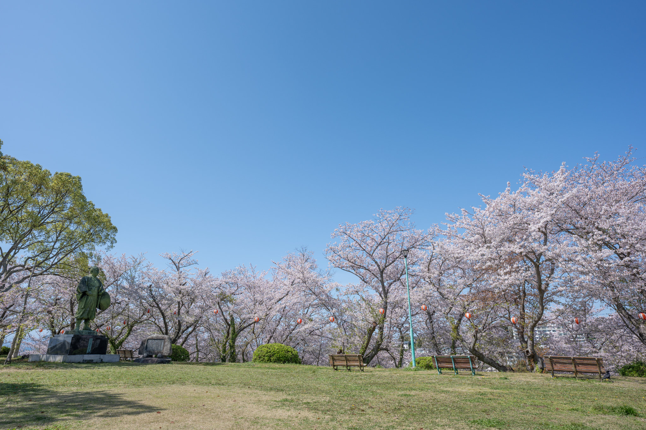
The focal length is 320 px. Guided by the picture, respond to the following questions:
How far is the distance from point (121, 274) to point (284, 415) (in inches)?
916

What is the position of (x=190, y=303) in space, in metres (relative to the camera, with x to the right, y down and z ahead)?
(-9.35, 6.28, 22.55)

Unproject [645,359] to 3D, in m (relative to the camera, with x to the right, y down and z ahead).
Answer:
(15.80, 7.08, 15.65)

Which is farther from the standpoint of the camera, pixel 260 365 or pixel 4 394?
pixel 260 365

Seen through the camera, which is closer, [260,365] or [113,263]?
[260,365]

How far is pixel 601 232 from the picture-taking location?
1318 cm

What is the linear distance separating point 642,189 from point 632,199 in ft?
1.79

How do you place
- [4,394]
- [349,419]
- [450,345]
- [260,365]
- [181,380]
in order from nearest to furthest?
[349,419] → [4,394] → [181,380] → [260,365] → [450,345]

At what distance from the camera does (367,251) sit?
2078 centimetres

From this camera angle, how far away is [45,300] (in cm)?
2031

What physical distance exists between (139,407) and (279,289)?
1871 centimetres

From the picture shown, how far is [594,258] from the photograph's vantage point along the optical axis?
12867 millimetres

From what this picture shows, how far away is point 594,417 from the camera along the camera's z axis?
551cm

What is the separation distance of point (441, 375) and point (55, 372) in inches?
508

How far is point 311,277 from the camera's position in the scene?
2041cm

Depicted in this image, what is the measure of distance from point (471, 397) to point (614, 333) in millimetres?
15682

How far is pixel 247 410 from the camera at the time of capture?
222 inches

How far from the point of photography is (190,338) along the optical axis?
2897cm

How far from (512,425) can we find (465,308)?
13.0 metres

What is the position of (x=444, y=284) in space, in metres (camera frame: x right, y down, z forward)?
(7.59, 4.37, 20.00)

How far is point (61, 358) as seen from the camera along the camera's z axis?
12.9 m

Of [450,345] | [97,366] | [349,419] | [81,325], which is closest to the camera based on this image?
[349,419]
